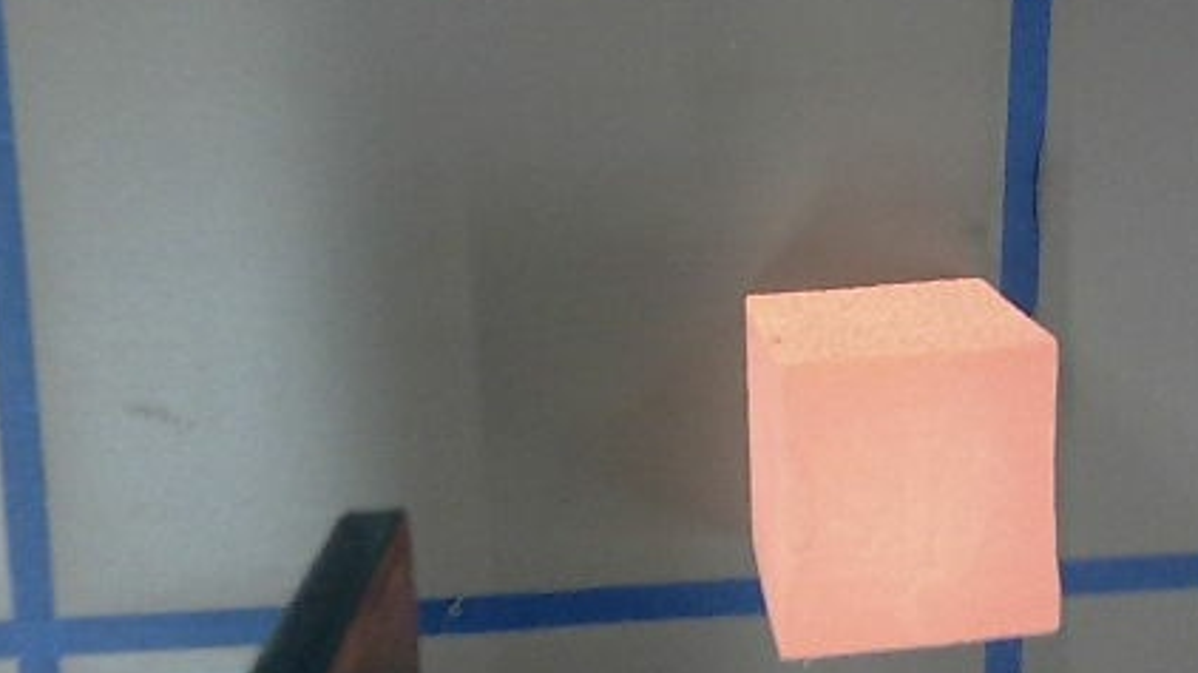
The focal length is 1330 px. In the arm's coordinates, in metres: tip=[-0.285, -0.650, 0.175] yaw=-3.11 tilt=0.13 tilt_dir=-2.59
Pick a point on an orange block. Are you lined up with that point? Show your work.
Orange block: pixel (901, 401)
Going straight down, the gripper lands at: (693, 282)
Offset right in the image ≈ 0.039 m
Offset up in the image ≈ -0.017 m
Image right, in the arm's axes = (cos(yaw), sin(yaw)) = (cos(-3.11), sin(-3.11)) = (-1.000, -0.032)
Image up, in the arm's axes = (-sin(yaw), cos(yaw)) = (0.032, -1.000)
Move = offset right × image right + offset up × image up = 0.039 × (-1.000, -0.032) + (-0.017) × (0.032, -1.000) = (-0.040, 0.016) m
Target = tip + move = (-0.285, -0.650) + (-0.040, 0.016) = (-0.325, -0.634) m
Length of the move = √((-0.040)² + 0.016²) = 0.043 m
Lined up (within 0.02 m)? 0.043 ≥ 0.02, so no
